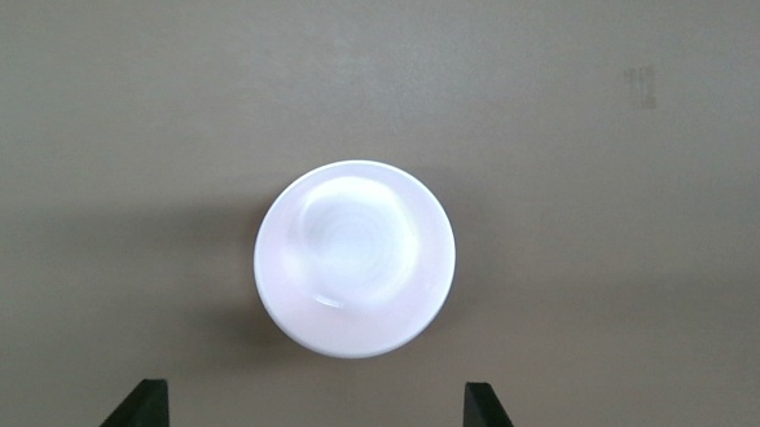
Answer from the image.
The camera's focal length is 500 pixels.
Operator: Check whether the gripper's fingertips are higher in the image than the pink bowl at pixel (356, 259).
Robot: No.
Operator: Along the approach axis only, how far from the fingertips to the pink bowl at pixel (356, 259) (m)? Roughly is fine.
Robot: 0.17 m.
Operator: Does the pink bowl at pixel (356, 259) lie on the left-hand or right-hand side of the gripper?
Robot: Right.
